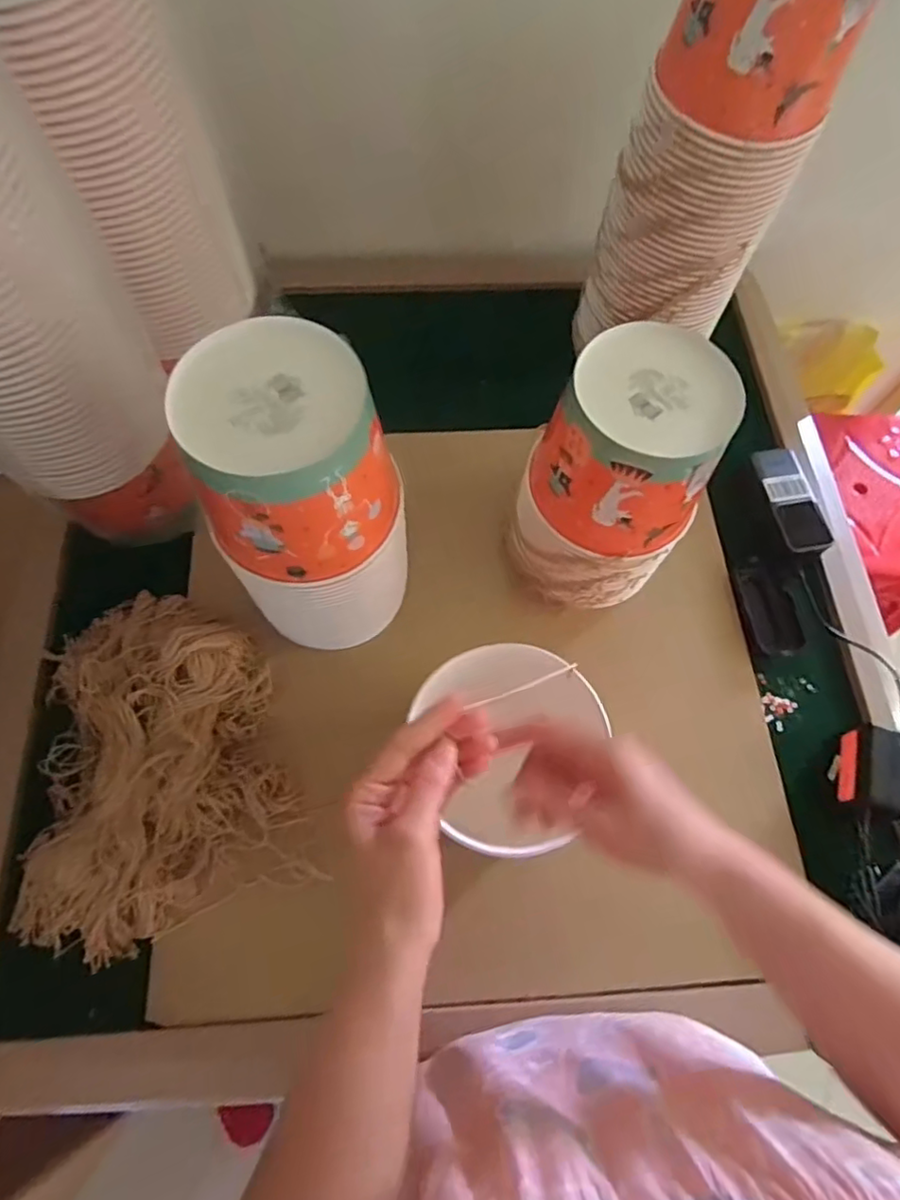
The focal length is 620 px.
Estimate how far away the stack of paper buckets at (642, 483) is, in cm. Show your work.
Edges: (687, 329), (554, 601)
Physical size: about 28.4 cm
Size in the image = sqrt((687 - 554)^2 + (601 - 329)^2) = 303 px
Distance = focal length * physical size / size in the image = 620 * 28.4 / 303 = 58.1 cm
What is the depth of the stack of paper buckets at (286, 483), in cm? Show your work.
Edges: (241, 322), (349, 649)
Physical size: about 29.4 cm
Size in the image = sqrt((349 - 241)^2 + (649 - 322)^2) = 344 px
Distance = focal length * physical size / size in the image = 620 * 29.4 / 344 = 53.0 cm
